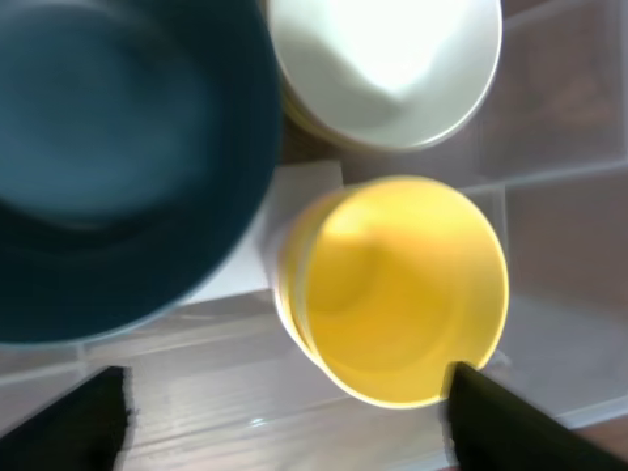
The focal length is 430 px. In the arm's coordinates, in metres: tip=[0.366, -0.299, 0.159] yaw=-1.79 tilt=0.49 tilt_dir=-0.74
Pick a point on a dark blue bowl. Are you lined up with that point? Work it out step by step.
Dark blue bowl: at (69, 119)
Spot straight below the gripper: (205, 282)
Offset right in the image ~ -0.068 m
Offset up in the image ~ 0.083 m
Image right, in the arm's axes = (cos(yaw), sin(yaw)) = (cos(-1.79), sin(-1.79)) = (-0.217, -0.976)
Image up, in the arm's axes = (-sin(yaw), cos(yaw)) = (0.976, -0.217)
Move = offset right * image right + offset up * image up = -0.068 * (-0.217, -0.976) + 0.083 * (0.976, -0.217) = (0.096, 0.048) m
Goal = tip + move = (0.366, -0.299) + (0.096, 0.048) = (0.462, -0.251) m
Distance to move = sqrt(0.096**2 + 0.048**2) = 0.107 m
Lined up (within 0.02 m)? 0.107 >= 0.02, so no
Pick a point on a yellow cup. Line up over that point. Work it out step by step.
Yellow cup: at (393, 280)
Spot straight below the gripper: (205, 282)
Offset right in the image ~ 0.087 m
Offset up in the image ~ 0.007 m
Image right, in the arm's axes = (cos(yaw), sin(yaw)) = (cos(-1.79), sin(-1.79)) = (-0.217, -0.976)
Image up, in the arm's axes = (-sin(yaw), cos(yaw)) = (0.976, -0.217)
Move = offset right * image right + offset up * image up = 0.087 * (-0.217, -0.976) + 0.007 * (0.976, -0.217) = (-0.012, -0.086) m
Goal = tip + move = (0.366, -0.299) + (-0.012, -0.086) = (0.354, -0.385) m
Distance to move = sqrt((-0.012)**2 + (-0.086)**2) = 0.087 m
Lined up before the move (within 0.02 m)? 0.087 >= 0.02, so no
